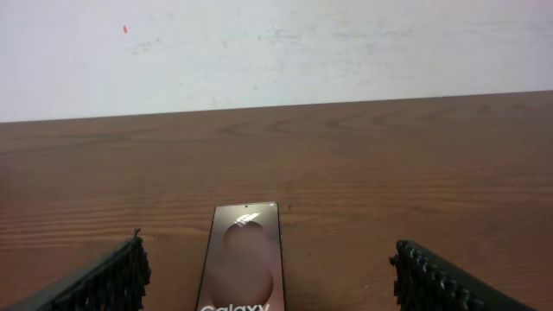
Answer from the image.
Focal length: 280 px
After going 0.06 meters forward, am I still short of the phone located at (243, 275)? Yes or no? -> yes
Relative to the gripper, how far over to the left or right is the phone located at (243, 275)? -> Should be 0.033 meters to the left.
